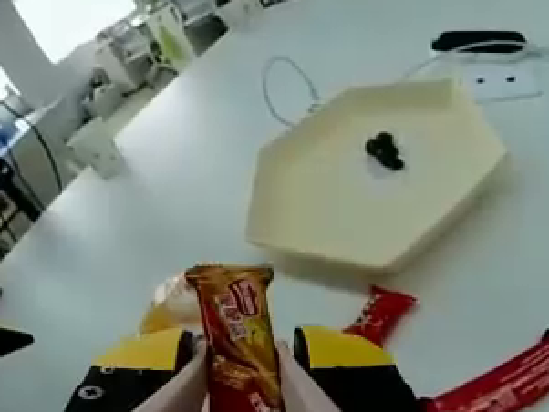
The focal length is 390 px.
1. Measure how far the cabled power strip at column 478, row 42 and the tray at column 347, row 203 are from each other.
The distance is about 0.243 meters.
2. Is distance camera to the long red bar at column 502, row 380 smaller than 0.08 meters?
no
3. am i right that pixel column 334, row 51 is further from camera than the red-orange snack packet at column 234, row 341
yes
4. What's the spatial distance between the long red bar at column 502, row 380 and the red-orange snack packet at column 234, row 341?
It comes to 0.131 meters.
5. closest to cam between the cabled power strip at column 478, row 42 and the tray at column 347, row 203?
The tray is in front.
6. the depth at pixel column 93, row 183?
Maybe 0.604 meters.
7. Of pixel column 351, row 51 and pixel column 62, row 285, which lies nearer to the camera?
Pixel column 62, row 285.
